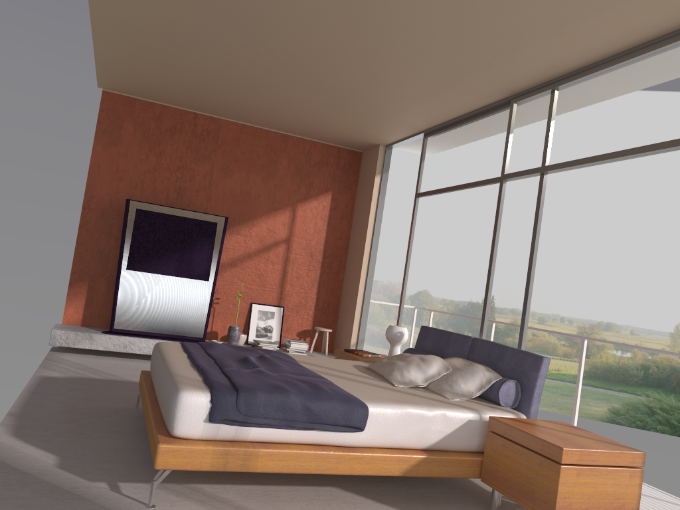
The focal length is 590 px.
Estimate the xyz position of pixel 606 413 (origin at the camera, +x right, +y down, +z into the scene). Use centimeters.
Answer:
(992, 589, 2191)

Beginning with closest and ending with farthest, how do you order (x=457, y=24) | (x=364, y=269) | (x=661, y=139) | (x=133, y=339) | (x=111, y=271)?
(x=457, y=24) → (x=133, y=339) → (x=111, y=271) → (x=364, y=269) → (x=661, y=139)

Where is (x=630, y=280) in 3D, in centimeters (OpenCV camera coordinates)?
(1091, 96, 2211)

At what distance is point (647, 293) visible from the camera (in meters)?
21.9

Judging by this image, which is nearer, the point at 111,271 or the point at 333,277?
the point at 111,271

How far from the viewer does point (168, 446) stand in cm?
290

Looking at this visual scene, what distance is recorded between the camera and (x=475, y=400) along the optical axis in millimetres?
3967

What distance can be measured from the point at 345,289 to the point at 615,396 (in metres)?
17.7

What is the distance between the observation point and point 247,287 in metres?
7.82

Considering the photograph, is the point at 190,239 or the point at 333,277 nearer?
the point at 190,239

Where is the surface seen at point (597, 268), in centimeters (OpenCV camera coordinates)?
(985, 52, 2249)

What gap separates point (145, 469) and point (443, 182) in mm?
22416

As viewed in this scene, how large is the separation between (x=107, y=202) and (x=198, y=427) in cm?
493

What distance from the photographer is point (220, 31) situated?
16.1 feet

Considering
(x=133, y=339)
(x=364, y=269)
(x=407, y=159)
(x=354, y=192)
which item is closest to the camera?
(x=133, y=339)

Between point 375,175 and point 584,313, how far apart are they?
17431 mm

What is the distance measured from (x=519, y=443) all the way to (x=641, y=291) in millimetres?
21338

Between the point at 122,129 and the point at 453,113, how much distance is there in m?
4.03

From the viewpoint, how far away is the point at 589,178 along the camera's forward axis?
2292 cm

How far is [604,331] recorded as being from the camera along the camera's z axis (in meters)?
22.2

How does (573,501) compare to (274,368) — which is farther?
(274,368)

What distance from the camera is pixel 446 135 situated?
6.98 metres

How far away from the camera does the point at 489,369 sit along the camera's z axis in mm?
4112
